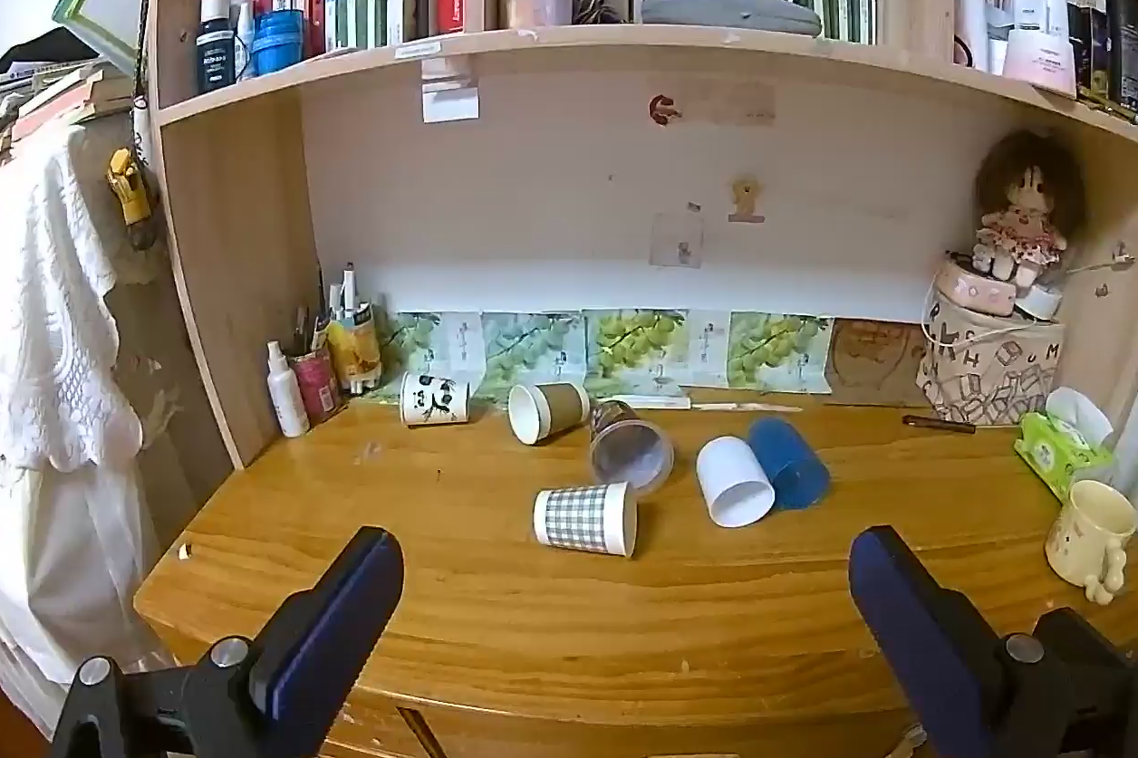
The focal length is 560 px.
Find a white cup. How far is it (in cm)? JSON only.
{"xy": [737, 490], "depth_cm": 52.4}
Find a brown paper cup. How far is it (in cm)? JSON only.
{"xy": [545, 408], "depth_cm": 64.9}
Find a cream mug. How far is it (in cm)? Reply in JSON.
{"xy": [1079, 560], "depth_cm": 39.2}
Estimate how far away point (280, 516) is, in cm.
53.0
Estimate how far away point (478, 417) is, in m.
0.724
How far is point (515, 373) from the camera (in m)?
0.834
